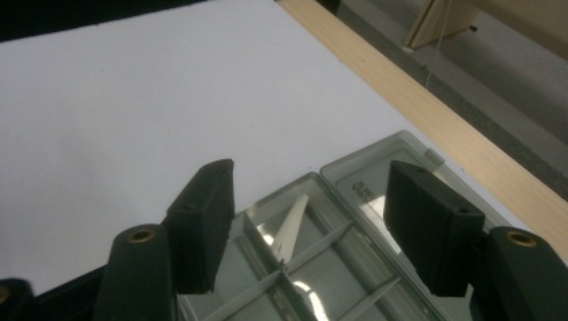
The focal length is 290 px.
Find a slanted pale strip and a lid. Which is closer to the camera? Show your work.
Slanted pale strip: pixel (291, 225), depth ≈ 22.5 cm
Lid: pixel (374, 183), depth ≈ 26.3 cm
Depths: 22.5 < 26.3
Answer: slanted pale strip
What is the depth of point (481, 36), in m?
1.74
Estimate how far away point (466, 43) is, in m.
1.67
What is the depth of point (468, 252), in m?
0.07
